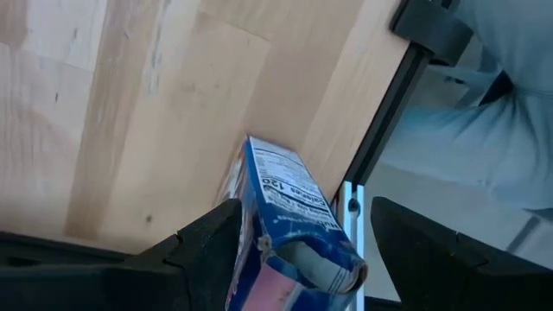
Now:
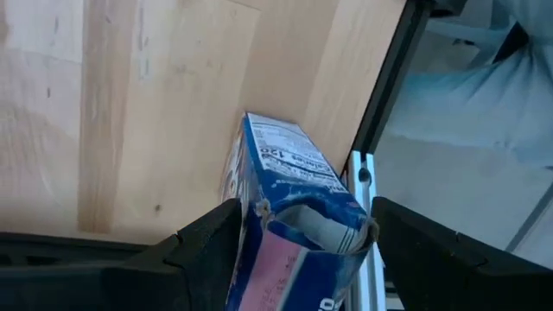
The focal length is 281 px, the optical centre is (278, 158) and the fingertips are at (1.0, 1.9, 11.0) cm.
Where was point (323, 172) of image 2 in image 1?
[319, 206]
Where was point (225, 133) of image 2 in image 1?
[224, 153]
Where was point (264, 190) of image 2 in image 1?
[266, 224]
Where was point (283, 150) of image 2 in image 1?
[283, 182]
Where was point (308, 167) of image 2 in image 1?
[305, 200]
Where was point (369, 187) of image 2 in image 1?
[357, 218]
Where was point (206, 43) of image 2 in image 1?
[217, 67]
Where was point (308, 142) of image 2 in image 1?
[306, 172]
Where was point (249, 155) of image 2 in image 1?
[250, 183]
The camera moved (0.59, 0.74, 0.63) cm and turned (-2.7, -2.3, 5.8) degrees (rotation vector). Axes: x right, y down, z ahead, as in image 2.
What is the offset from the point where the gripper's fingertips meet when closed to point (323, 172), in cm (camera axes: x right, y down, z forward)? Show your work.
Same point in image 1: (319, 206)
Lens distortion: small
Without the rotation = (319, 206) rotated by (2.7, 2.3, -5.8) degrees = (334, 188)
Disparity in y = 188 - 172 = 16 px
Pixels from centre = 188 - 158 = 30 px
Depth = (focal length * move down - pixels from centre * move ahead) / disparity = (281 * 0.74 - 30 * 0.63) / 16 = (207.94 - 18.9) / 16 = 189.04 / 16 = 11.8 cm
Right of the camera = (x - centre x) * depth / focal length = (323 - 278) * 11.8 / 281 = 1.9 cm
Down from the camera = (y - centre y) * depth / focal length = (172 - 158) * 11.8 / 281 = 0.6 cm
From the fingertips = (right, down, depth) - fingertips = (1.9, 0.6, 11.8) - (1.0, 1.9, 11.0) = (0.9, -1.3, 0.8) cm
Between the fingers? maybe
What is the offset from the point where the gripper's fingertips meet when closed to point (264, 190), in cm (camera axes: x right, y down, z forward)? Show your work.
Same point in image 1: (266, 224)
Lens distortion: small
Without the rotation = (266, 224) rotated by (2.7, 2.3, -5.8) degrees = (283, 210)
Disparity in y = 210 - 190 = 20 px
Pixels from centre = 210 - 158 = 52 px
Depth = (focal length * move down - pixels from centre * move ahead) / disparity = (281 * 0.74 - 52 * 0.63) / 20 = (207.94 - 32.76) / 20 = 175.18 / 20 = 8.8 cm
Right of the camera = (x - centre x) * depth / focal length = (264 - 278) * 8.8 / 281 = -0.4 cm
Down from the camera = (y - centre y) * depth / focal length = (190 - 158) * 8.8 / 281 = 1.0 cm
From the fingertips = (right, down, depth) - fingertips = (-0.4, 1.0, 8.8) - (1.0, 1.9, 11.0) = (-1.4, -0.9, -2.2) cm
Between the fingers? maybe
